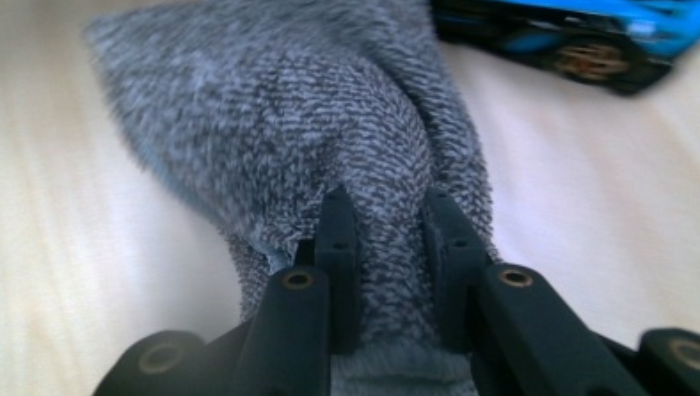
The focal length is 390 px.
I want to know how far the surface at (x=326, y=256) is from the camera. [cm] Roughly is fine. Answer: 7
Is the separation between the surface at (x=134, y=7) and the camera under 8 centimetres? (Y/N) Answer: N
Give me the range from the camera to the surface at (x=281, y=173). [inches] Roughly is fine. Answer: 4
